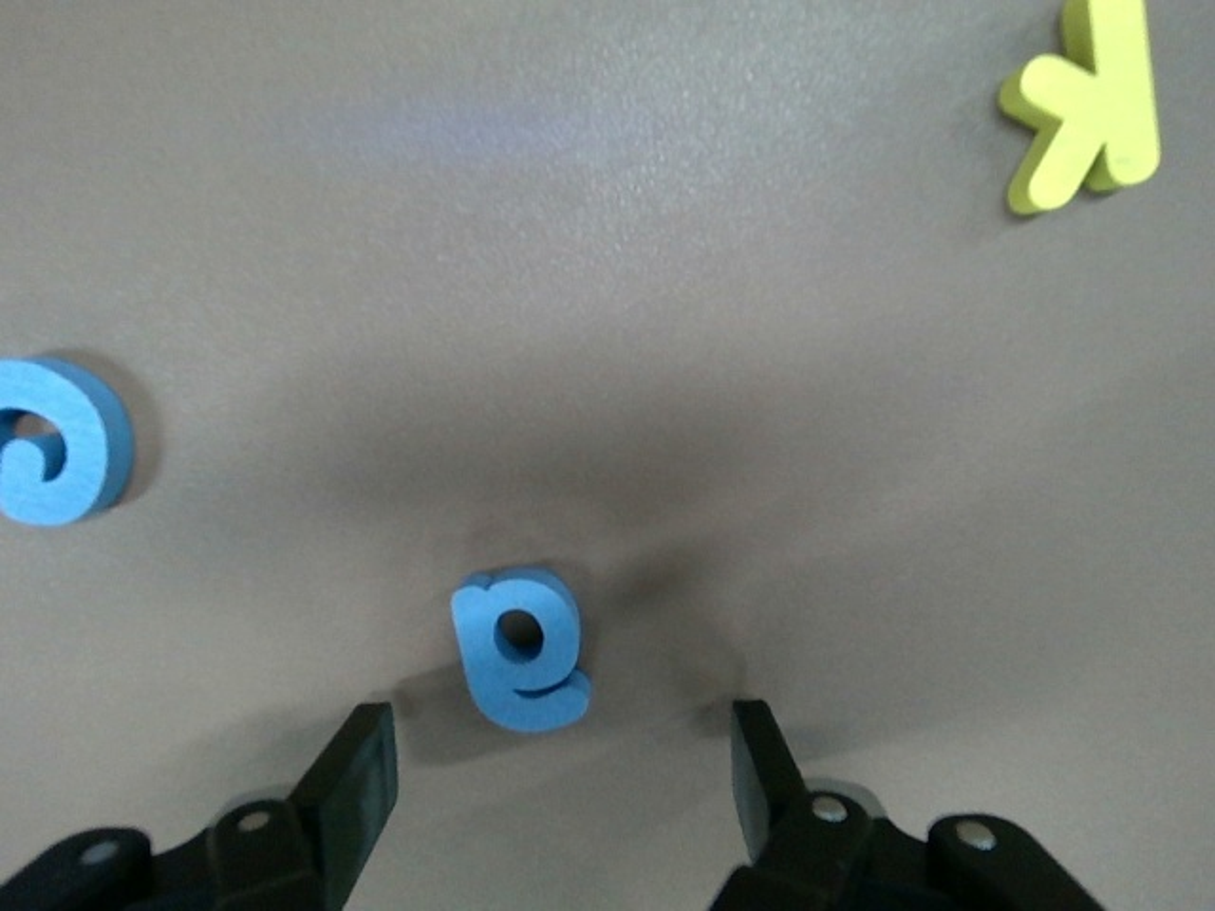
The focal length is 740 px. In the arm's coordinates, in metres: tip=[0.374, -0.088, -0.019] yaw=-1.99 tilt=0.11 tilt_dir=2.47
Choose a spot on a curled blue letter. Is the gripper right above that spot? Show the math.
Curled blue letter: pixel (61, 475)
Where the gripper would land: (563, 725)
Error right in the image: about -0.090 m
Error up in the image: about 0.062 m
Image right, in the arm's axes = (cos(yaw), sin(yaw)) = (cos(-1.99), sin(-1.99)) = (-0.407, -0.913)
Image up, in the arm's axes = (-sin(yaw), cos(yaw)) = (0.913, -0.407)
Move = error right * image right + error up * image up = -0.090 * (-0.407, -0.913) + 0.062 * (0.913, -0.407) = (0.093, 0.057) m
Target = tip + move = (0.374, -0.088) + (0.093, 0.057) = (0.467, -0.031) m
Distance to move = sqrt(0.093^2 + 0.057^2) = 0.109 m
Lined up (within 0.02 m)? 0.109 >= 0.02, so no
